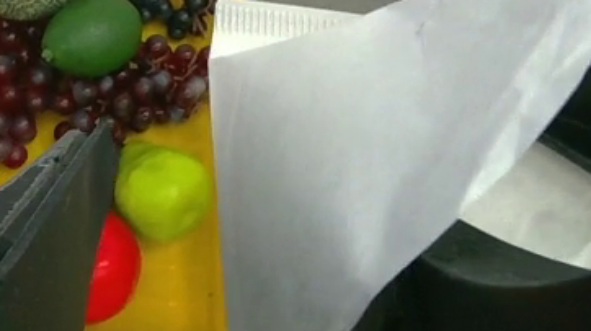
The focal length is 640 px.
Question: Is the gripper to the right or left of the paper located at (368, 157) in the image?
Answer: Left.

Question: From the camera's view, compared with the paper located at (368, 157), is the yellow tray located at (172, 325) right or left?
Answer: Left.

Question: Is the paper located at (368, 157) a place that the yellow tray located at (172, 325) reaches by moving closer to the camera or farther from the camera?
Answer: Closer.

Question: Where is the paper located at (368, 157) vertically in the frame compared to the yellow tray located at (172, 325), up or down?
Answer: Up.

